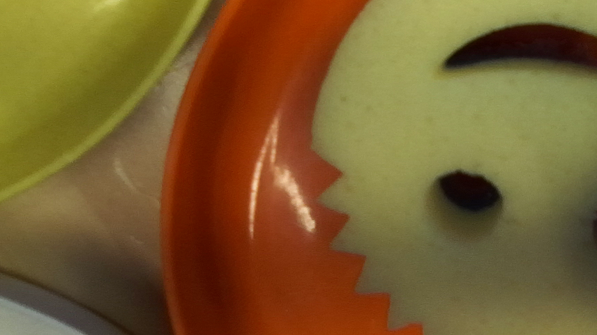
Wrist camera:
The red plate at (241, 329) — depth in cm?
21.8
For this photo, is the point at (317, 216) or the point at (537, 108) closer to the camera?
point at (537, 108)
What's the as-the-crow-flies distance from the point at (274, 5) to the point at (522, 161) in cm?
7.0
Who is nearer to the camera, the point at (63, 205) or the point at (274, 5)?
point at (274, 5)
